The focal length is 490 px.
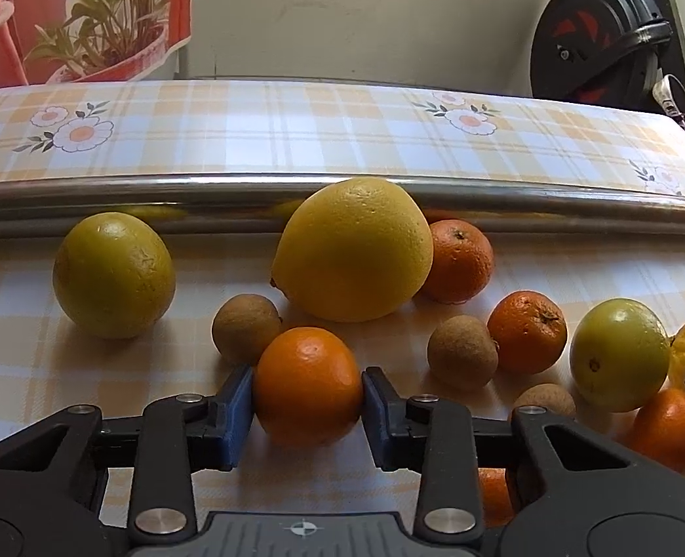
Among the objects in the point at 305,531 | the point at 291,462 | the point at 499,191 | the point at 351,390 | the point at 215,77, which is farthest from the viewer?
the point at 215,77

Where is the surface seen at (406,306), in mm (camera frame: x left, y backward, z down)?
(-28, -218, 12)

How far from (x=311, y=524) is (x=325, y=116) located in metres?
0.29

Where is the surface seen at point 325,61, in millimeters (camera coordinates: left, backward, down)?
(41, -1282, -607)

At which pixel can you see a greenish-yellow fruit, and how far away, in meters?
(115, 277), 0.158 meters

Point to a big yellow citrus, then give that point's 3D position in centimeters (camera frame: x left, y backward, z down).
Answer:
[354, 250], at (-0.4, -17.6, -1.0)

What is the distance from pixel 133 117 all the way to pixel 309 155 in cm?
11.9

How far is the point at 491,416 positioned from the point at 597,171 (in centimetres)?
23.7

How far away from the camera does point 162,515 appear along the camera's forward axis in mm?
62

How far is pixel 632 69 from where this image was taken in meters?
0.88

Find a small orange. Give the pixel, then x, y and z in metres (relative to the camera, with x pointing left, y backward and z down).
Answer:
(308, 382), at (0.009, -0.134, 0.029)

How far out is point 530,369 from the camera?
0.19 meters

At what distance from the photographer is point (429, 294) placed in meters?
0.22

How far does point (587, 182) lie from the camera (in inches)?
12.52

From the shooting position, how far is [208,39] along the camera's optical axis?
3.745 feet

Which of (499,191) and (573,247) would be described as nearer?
(499,191)

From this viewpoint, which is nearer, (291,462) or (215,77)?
(291,462)

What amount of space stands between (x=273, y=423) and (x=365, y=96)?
27.6 cm

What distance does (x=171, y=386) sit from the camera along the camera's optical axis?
0.17 metres

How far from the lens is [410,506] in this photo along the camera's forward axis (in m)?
0.16
